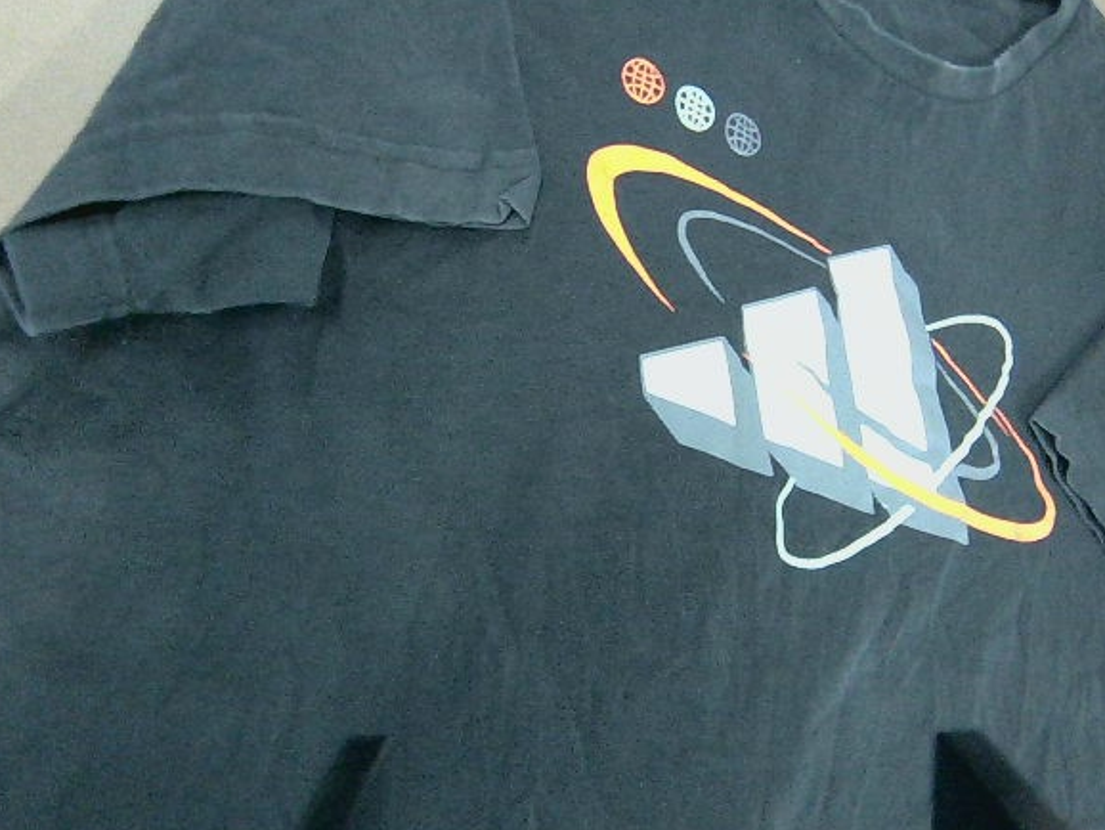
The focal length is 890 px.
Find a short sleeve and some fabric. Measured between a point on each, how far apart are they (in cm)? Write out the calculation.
Short sleeve: at (291, 94), depth ≈ 23.8 cm
Fabric: at (733, 477), depth ≈ 31.1 cm
Offset in the image plane ≈ 16.8 cm
Depth offset = 31.1 - 23.8 = 7.3 cm
Straight-line distance = √(offset in the image plane² + depth offset²) = √(16.8² + 7.3²) = 18.3 cm
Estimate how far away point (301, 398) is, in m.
0.247
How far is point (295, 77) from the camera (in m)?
0.240
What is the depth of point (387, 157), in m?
0.253
